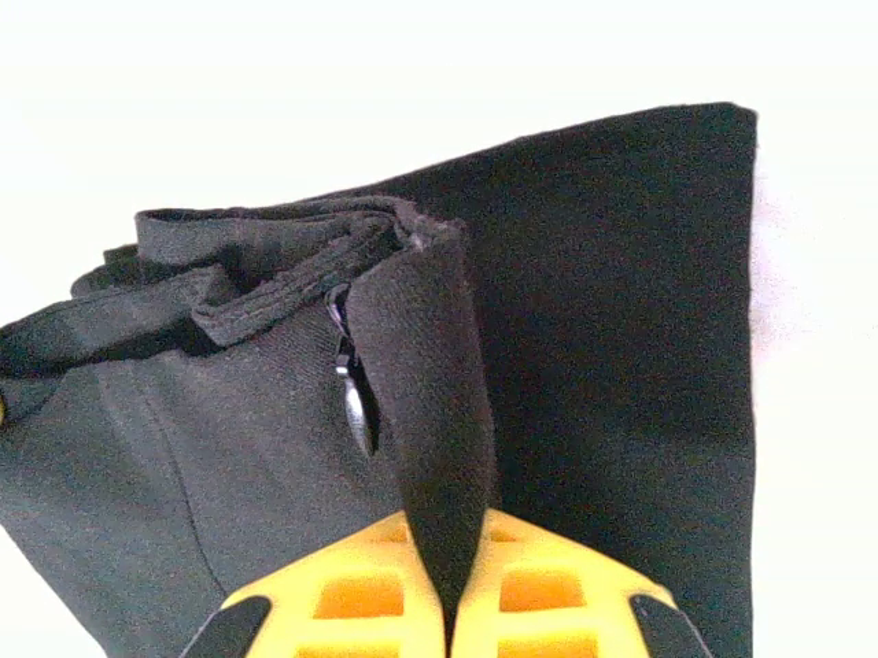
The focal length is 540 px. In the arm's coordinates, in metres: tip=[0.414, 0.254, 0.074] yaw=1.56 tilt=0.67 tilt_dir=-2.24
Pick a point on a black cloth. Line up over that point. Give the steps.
Black cloth: at (550, 295)
Spot straight below the gripper: (547, 463)
Error right in the image ≈ 0.002 m
Error up in the image ≈ 0.042 m
Image right, in the arm's axes = (cos(yaw), sin(yaw)) = (cos(1.56), sin(1.56)) = (0.011, 1.000)
Image up, in the arm's axes = (-sin(yaw), cos(yaw)) = (-1.000, 0.011)
Move = error right × image right + error up × image up = 0.002 × (0.011, 1.000) + 0.042 × (-1.000, 0.011) = (-0.042, 0.002) m
Target = tip + move = (0.414, 0.254) + (-0.042, 0.002) = (0.372, 0.256) m
Distance to move = √((-0.042)² + 0.002²) = 0.042 m
Lined up before moving (within 0.02 m)? 0.042 ≥ 0.02, so no
